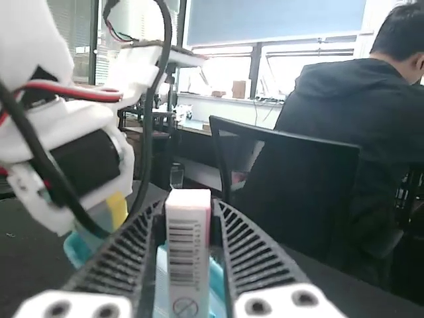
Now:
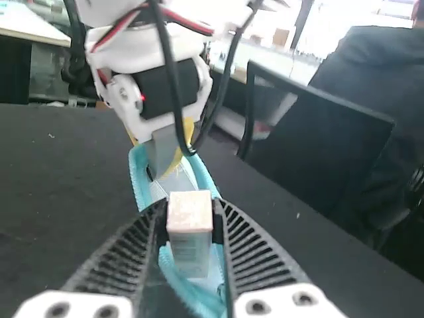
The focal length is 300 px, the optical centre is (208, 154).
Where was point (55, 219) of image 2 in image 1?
out of view
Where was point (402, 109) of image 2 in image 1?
[365, 133]
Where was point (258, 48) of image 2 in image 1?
[219, 102]
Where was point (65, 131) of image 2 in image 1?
[24, 226]
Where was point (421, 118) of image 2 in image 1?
[386, 139]
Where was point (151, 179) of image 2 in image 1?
hidden
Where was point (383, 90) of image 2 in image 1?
[343, 119]
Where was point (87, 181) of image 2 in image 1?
[48, 280]
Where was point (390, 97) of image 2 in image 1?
[351, 124]
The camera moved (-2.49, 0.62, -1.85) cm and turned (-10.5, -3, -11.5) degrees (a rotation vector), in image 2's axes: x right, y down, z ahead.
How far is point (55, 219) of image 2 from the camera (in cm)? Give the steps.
In image 1: out of view, so can't triangulate
Depth ≈ 31.0 cm
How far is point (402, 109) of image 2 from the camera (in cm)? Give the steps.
In image 1: (365, 133)
Lens distortion: small
Corrected for the turn = (365, 133) rotated by (10.5, 3, 11.5) degrees = (396, 111)
Disparity in x = 396 - 402 = -6 px, too small to triangulate
Depth ≈ 67.6 cm
